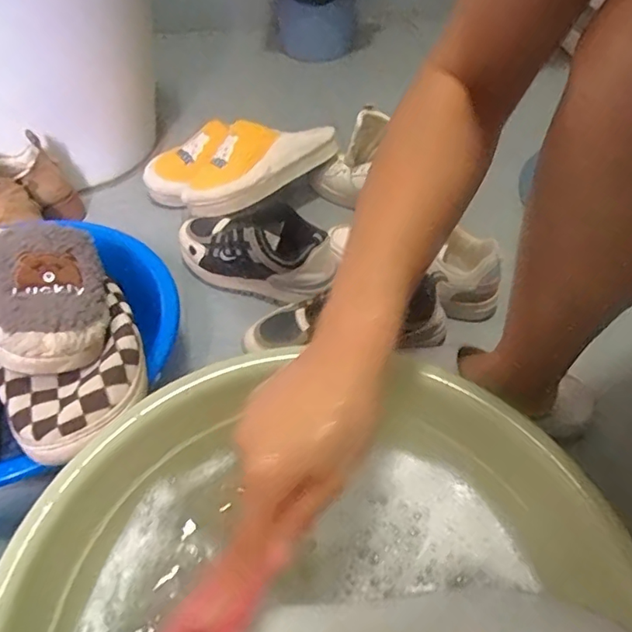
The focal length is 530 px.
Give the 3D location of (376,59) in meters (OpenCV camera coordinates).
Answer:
(0.144, -0.613, 1.272)

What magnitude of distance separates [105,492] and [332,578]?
0.181 meters

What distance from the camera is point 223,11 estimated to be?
4.078 ft

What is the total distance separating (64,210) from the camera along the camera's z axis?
2.564 feet

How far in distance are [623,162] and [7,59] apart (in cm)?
111.2

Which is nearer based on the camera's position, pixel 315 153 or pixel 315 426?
pixel 315 426

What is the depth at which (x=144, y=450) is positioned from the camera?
1.363 ft

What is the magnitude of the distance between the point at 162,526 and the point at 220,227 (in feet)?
1.331

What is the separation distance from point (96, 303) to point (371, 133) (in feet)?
1.557

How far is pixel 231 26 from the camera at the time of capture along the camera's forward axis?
1282 mm

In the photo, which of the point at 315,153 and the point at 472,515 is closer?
the point at 472,515

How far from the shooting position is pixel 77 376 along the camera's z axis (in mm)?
479

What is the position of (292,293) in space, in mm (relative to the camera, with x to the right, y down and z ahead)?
(-30, -29, 672)

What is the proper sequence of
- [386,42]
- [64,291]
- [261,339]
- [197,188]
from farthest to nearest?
[386,42] → [197,188] → [261,339] → [64,291]

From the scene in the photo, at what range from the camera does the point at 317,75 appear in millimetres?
1243

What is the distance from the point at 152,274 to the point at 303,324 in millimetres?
179

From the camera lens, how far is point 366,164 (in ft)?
2.627

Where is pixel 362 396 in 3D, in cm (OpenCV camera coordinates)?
(2.5, 4.4, 29.2)

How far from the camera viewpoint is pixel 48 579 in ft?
1.154

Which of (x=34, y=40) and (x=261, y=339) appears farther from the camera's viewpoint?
(x=34, y=40)

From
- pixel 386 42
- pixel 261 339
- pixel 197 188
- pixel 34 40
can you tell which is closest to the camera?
pixel 261 339

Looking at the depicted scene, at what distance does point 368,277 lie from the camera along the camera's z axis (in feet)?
0.987

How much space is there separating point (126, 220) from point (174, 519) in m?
0.527
